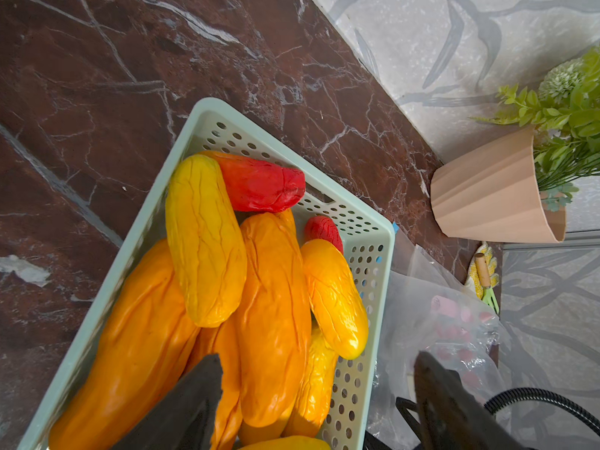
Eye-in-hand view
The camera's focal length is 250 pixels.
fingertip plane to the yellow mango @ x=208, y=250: 3.4in
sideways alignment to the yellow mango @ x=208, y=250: left by 3.0in
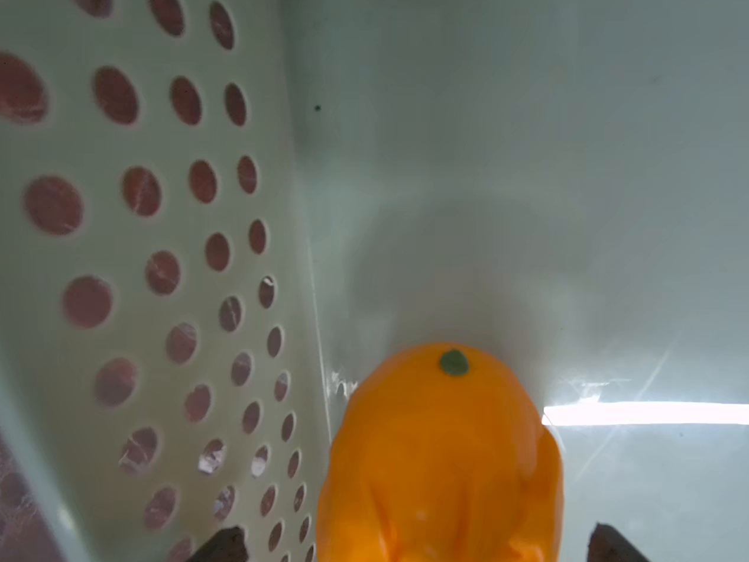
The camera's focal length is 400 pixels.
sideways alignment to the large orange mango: right by 0.2in
